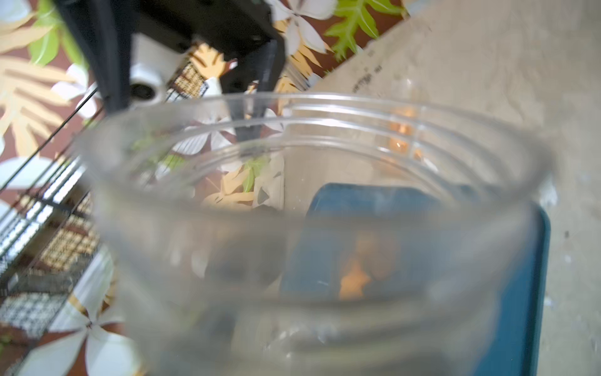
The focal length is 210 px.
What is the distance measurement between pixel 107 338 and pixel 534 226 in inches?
28.49

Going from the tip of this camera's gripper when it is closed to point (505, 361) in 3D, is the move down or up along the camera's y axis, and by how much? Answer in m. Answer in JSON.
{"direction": "down", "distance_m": 0.075}

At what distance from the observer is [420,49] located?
426 mm

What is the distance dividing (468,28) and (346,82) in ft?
0.936

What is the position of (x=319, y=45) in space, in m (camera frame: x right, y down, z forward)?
(0.070, -0.457, 0.731)

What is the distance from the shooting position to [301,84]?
2.835 ft

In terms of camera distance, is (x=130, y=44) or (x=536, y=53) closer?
(x=130, y=44)

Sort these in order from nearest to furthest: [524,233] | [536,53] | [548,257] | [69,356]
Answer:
1. [548,257]
2. [524,233]
3. [536,53]
4. [69,356]

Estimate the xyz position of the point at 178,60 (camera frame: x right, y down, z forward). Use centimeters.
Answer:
(-10.0, -9.7, 17.4)

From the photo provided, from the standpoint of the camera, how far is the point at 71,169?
43.1 centimetres

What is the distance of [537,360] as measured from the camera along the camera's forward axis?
146mm

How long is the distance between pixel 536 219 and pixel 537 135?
92 millimetres

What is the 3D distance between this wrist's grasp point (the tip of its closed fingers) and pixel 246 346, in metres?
0.069

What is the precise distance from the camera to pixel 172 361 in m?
0.223

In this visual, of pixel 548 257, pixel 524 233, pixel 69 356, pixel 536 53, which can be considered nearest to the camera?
pixel 548 257

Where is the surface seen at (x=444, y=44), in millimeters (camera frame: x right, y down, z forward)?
(265, -240, 383)

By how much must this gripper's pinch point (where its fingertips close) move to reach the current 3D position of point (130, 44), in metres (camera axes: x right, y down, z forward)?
(-0.077, -0.111, 0.001)

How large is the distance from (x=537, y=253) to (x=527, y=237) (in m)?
0.013

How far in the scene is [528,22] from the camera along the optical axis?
28.6 cm

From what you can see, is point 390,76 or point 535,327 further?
point 390,76

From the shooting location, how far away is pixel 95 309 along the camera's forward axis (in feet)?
1.446

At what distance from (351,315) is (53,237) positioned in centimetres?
57.7

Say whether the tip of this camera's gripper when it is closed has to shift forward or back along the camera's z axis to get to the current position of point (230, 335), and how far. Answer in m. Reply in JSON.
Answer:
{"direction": "back", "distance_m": 0.018}

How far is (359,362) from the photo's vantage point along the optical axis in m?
0.129

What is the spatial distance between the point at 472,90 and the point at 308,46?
23.70 inches

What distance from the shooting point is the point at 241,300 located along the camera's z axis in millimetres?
142

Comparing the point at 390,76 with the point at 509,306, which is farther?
the point at 390,76
